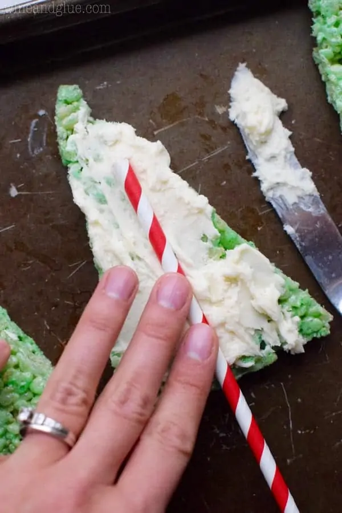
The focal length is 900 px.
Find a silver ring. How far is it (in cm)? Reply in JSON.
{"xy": [44, 426], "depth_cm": 28.8}
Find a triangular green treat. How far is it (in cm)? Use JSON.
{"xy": [208, 243], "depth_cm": 36.2}
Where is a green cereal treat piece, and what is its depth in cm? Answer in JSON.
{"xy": [217, 247], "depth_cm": 36.2}
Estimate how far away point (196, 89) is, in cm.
37.7
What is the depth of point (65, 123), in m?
0.369
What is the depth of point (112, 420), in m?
0.290
